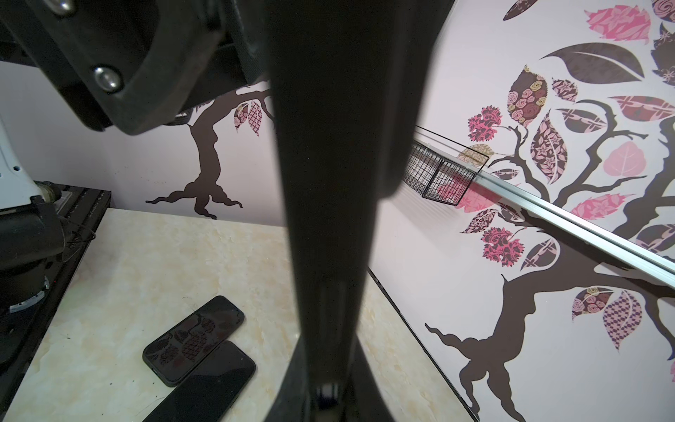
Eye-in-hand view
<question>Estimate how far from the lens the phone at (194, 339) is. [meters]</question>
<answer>0.388 meters, roughly.</answer>
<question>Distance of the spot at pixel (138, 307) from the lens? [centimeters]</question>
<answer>Around 40.1 centimeters.</answer>
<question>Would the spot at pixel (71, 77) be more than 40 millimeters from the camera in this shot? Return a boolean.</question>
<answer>True</answer>
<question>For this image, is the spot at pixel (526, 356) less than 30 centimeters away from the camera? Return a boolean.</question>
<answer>False</answer>
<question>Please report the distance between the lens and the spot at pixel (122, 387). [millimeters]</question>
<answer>Roughly 311 millimeters.</answer>
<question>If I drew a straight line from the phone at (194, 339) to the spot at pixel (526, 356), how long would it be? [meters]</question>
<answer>It comes to 0.643 meters.</answer>
